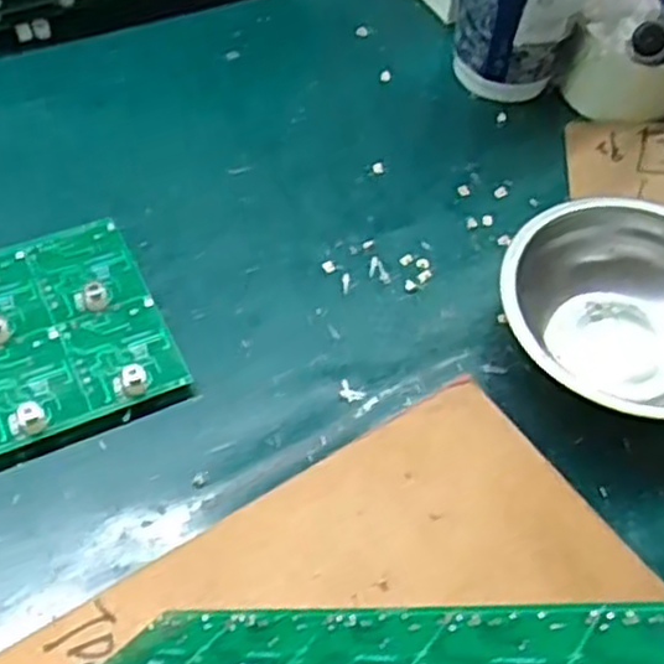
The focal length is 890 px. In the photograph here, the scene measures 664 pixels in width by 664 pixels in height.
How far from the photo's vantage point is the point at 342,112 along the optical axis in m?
0.544

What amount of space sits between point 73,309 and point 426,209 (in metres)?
0.197

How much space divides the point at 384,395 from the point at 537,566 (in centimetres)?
10.9

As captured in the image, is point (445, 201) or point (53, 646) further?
point (445, 201)

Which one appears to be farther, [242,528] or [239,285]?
[239,285]

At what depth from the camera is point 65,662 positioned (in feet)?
1.071

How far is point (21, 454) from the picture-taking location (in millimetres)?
395

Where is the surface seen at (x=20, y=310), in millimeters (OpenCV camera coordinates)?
(-145, -10, 428)

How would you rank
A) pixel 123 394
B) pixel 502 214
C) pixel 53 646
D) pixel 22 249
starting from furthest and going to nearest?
1. pixel 502 214
2. pixel 22 249
3. pixel 123 394
4. pixel 53 646

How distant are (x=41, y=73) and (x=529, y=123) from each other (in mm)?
298

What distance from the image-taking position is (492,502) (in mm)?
371

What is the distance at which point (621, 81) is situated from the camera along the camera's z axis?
0.543 meters

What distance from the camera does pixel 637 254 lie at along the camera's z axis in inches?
17.60

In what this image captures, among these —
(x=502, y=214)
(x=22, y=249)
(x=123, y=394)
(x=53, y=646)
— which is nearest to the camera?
(x=53, y=646)

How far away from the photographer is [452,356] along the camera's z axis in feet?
1.426

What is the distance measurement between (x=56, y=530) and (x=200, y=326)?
0.392 ft

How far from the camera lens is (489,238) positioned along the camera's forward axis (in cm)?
48.8

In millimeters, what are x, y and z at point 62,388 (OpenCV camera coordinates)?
(-119, 25, 404)

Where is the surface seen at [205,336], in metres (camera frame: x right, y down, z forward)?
(-0.061, 0.002, 0.440)

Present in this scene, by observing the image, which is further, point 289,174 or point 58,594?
point 289,174

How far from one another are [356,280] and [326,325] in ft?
0.109

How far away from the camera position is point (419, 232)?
486mm

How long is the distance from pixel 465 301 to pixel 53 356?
20.2 centimetres
